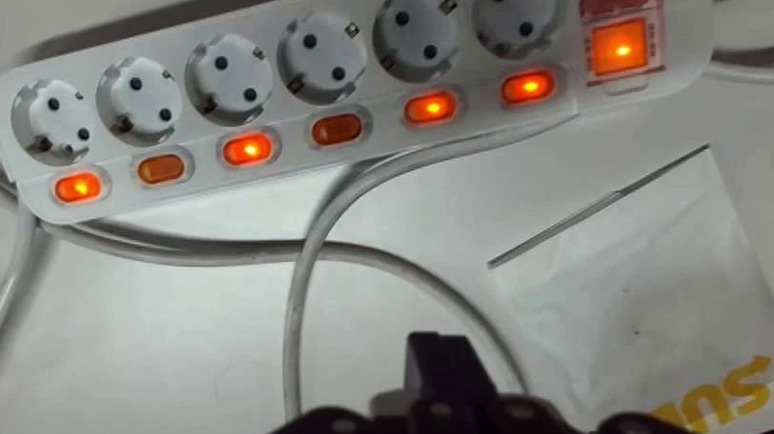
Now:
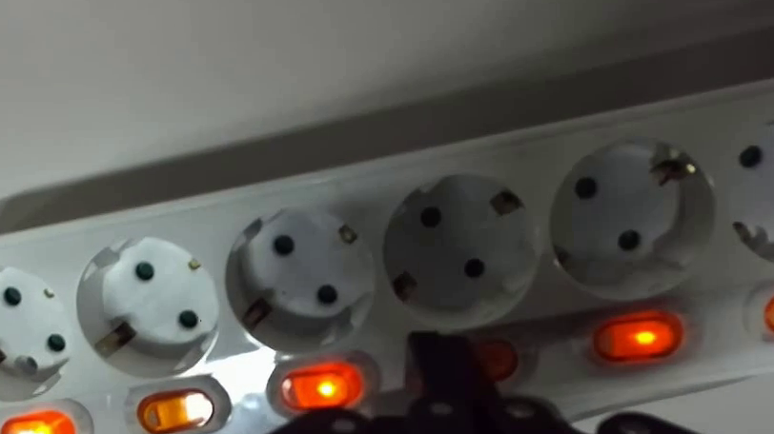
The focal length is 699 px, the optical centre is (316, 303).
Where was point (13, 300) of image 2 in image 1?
[54, 106]
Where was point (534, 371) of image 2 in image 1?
[371, 134]
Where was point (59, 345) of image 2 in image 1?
[85, 136]
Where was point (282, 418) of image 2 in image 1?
[226, 171]
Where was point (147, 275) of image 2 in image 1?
[137, 86]
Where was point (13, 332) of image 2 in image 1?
[56, 128]
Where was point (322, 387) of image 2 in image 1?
[248, 149]
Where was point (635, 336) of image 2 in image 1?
[428, 107]
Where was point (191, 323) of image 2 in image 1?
[167, 117]
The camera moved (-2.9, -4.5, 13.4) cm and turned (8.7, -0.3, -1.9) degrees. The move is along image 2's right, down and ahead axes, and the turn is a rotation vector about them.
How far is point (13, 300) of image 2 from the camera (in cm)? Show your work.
Same point in image 1: (54, 106)
Lens distortion: small
Corrected for the turn = (54, 106) rotated by (-8.7, 0.3, 1.9) degrees = (71, 209)
Shift in y = 209 − 300 = -91 px
Pixels from centre = 209 − 303 = -94 px
Depth = (focal length × move down − pixels from centre × move ahead) ÷ shift = (699 × (-4.5) − (-94) × 13.4) ÷ (-91) = (-3145.5 − (-1259.6)) ÷ (-91) = -1885.9 ÷ (-91) = 20.7 cm
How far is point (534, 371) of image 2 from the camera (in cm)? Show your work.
Same point in image 1: (371, 134)
Lens distortion: small
Corrected for the turn = (371, 134) rotated by (-8.7, 0.3, 1.9) degrees = (377, 245)
Shift in x = 377 − 534 = -157 px
Pixels from centre = 377 − 316 = 61 px
Depth = (focal length × move right − pixels from centre × move ahead) ÷ shift = (699 × (-2.9) − 61 × 13.4) ÷ (-157) = (-2027.1 − 817.4) ÷ (-157) = -2844.5 ÷ (-157) = 18.1 cm
